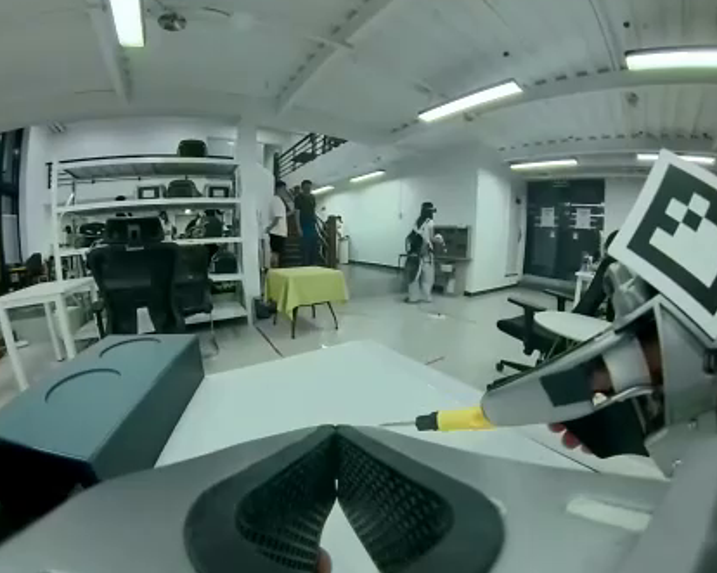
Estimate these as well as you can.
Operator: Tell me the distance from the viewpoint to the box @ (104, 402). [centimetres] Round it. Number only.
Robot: 15
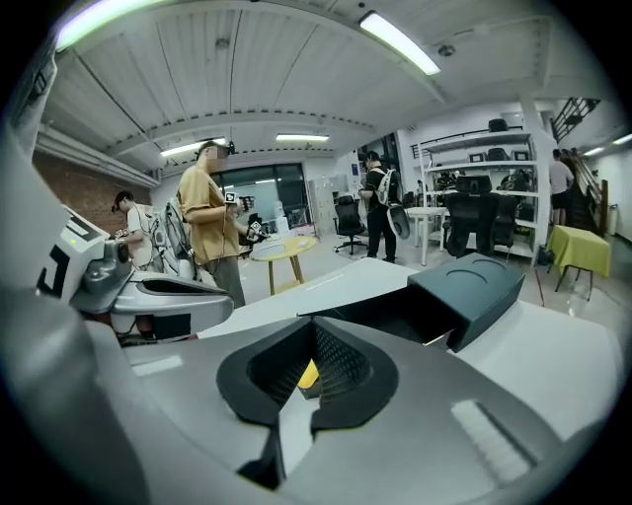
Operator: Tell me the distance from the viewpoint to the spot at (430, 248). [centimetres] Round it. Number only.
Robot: 232
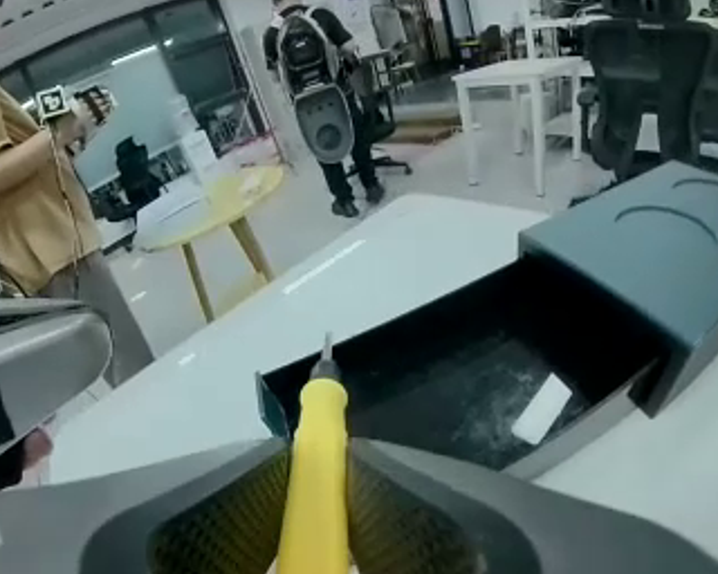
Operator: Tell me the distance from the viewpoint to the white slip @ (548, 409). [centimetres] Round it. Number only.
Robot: 21
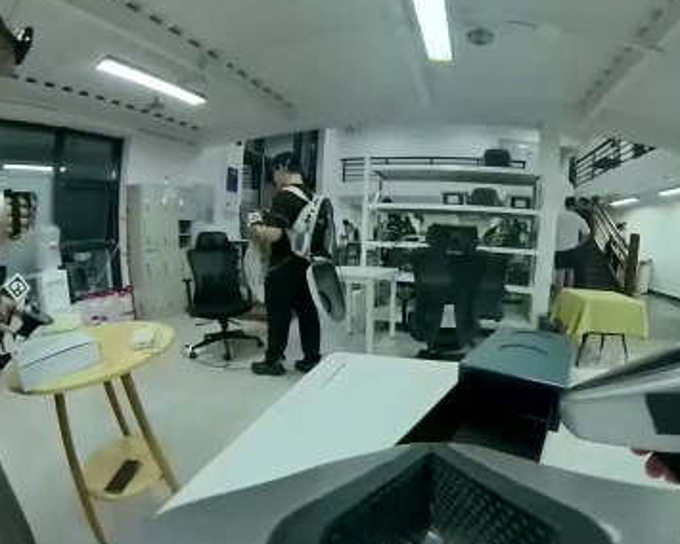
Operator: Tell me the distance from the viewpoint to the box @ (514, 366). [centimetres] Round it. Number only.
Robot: 32
